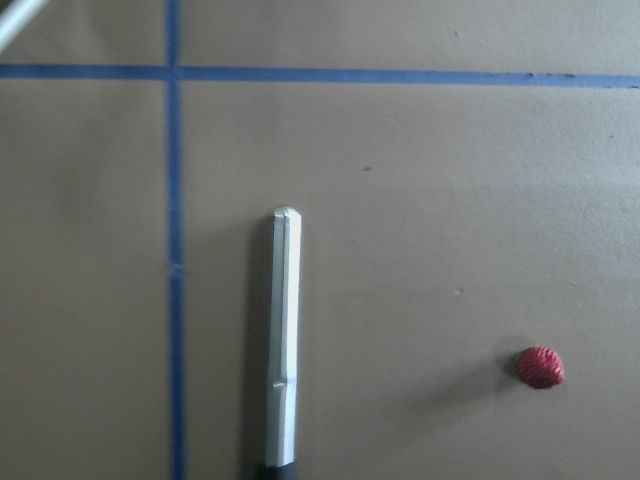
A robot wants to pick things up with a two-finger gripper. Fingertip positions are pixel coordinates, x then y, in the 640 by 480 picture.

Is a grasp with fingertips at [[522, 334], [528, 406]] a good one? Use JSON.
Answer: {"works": false, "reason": "slips"}

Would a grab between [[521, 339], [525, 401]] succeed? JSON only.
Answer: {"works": false, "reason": "slips"}

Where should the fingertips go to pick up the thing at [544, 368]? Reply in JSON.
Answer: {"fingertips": [[509, 374], [565, 359]]}

